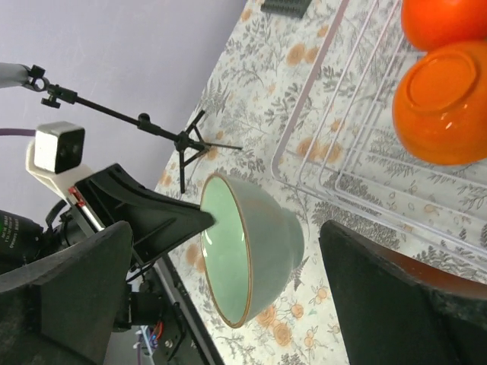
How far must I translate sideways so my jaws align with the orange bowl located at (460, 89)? 18.9 centimetres to the right to line up with the orange bowl located at (460, 89).
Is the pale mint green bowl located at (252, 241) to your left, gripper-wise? No.
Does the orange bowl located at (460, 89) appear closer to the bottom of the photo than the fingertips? No.
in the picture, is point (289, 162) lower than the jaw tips No.
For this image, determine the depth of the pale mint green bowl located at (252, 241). 20.9 centimetres, roughly.
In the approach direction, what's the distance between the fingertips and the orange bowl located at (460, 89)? Still 14.7 centimetres.
